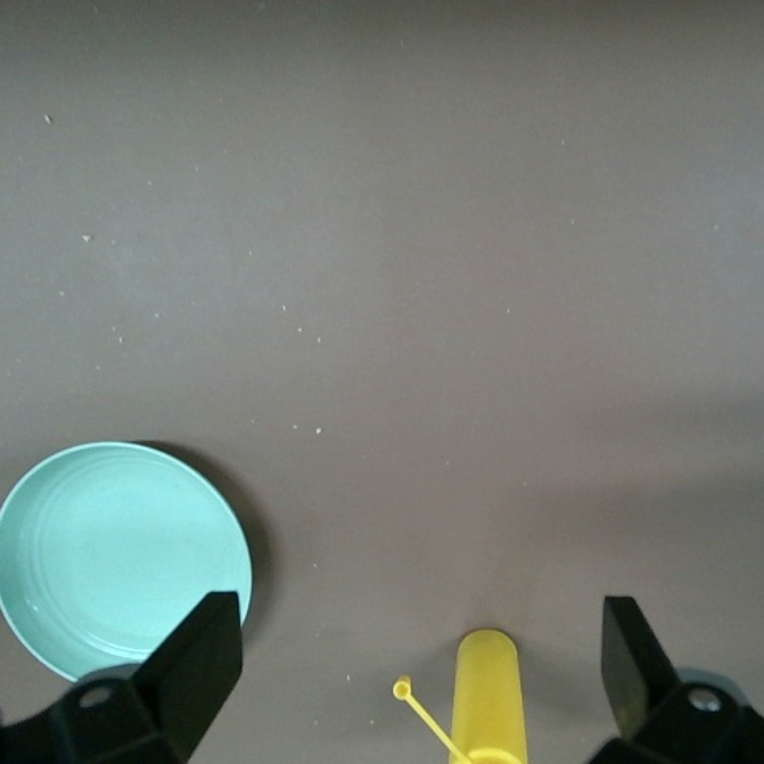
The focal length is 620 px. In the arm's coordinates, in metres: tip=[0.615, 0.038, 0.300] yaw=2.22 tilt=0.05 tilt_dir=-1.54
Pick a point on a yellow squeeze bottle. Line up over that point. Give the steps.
Yellow squeeze bottle: at (486, 694)
Spot straight below the gripper: (466, 428)
Offset right in the image: about 0.013 m
Offset up in the image: about -0.165 m
Image right, in the arm's axes = (cos(yaw), sin(yaw)) = (cos(2.22), sin(2.22)) = (-0.605, 0.797)
Image up, in the arm's axes = (-sin(yaw), cos(yaw)) = (-0.797, -0.605)
Move = offset right * image right + offset up * image up = 0.013 * (-0.605, 0.797) + (-0.165) * (-0.797, -0.605) = (0.124, 0.110) m
Target = tip + move = (0.615, 0.038) + (0.124, 0.110) = (0.739, 0.148) m
Length of the move = sqrt(0.124^2 + 0.110^2) = 0.166 m
Lined up already (within 0.02 m)? 0.166 >= 0.02, so no
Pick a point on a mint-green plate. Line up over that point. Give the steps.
Mint-green plate: at (120, 557)
Spot straight below the gripper: (466, 428)
Offset right in the image: about -0.275 m
Offset up in the image: about -0.100 m
Image right, in the arm's axes = (cos(yaw), sin(yaw)) = (cos(2.22), sin(2.22)) = (-0.605, 0.797)
Image up, in the arm's axes = (-sin(yaw), cos(yaw)) = (-0.797, -0.605)
Move = offset right * image right + offset up * image up = -0.275 * (-0.605, 0.797) + (-0.100) * (-0.797, -0.605) = (0.246, -0.159) m
Target = tip + move = (0.615, 0.038) + (0.246, -0.159) = (0.861, -0.121) m
Length of the move = sqrt(0.246^2 + (-0.159)^2) = 0.293 m
Lined up already (within 0.02 m)? 0.293 >= 0.02, so no
